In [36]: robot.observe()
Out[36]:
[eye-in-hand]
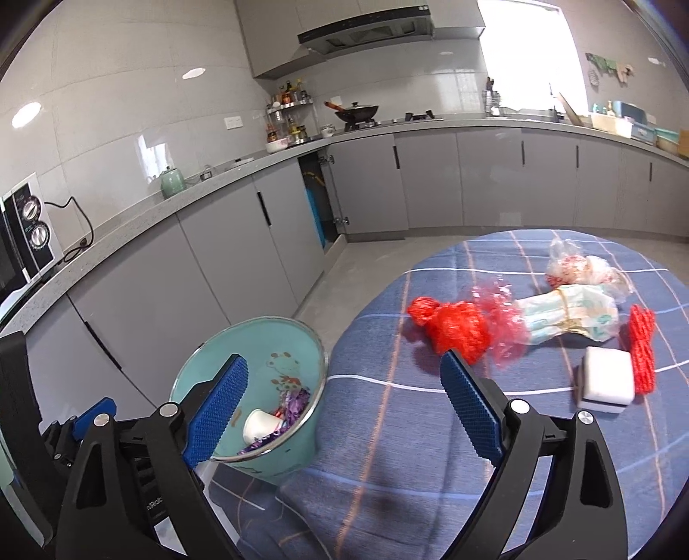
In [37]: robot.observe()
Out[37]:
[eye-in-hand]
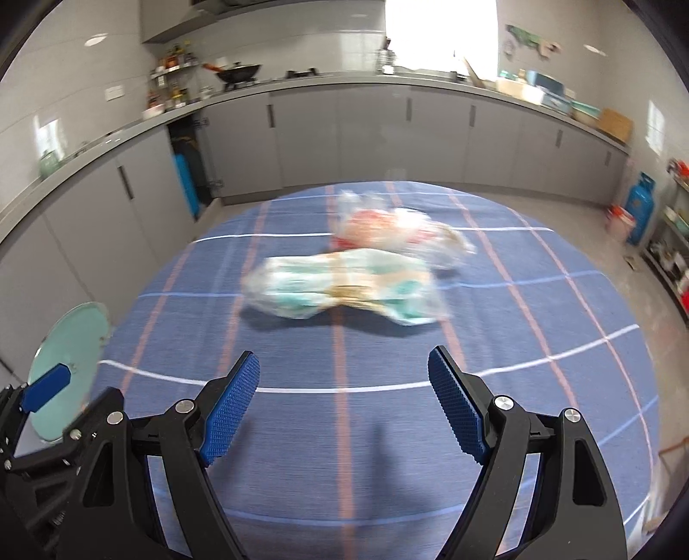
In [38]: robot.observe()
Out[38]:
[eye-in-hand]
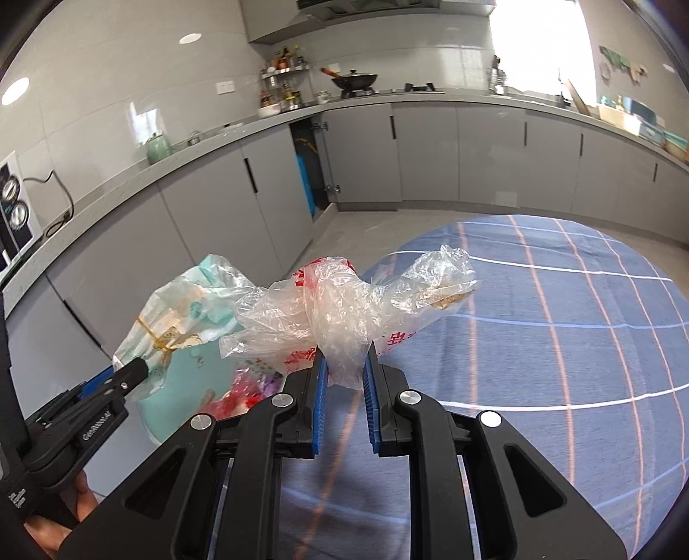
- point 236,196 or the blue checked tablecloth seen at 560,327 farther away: Point 236,196.
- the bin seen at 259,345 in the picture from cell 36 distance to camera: 40.2 centimeters.
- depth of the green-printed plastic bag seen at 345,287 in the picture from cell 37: 19.9 centimeters.
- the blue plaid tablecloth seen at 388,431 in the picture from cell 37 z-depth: 15.1 centimeters.
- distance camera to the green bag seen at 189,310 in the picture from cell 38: 17.6 centimeters.
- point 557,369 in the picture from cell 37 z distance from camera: 16.0 centimeters.
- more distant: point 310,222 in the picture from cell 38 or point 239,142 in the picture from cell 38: Point 310,222 in the picture from cell 38.
